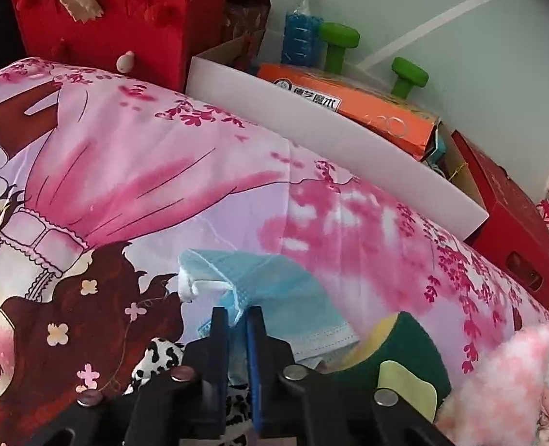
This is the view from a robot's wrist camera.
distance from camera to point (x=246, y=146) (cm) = 26.4
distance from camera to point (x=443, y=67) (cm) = 47.5
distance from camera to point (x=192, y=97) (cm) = 32.0
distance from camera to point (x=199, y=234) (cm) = 18.4
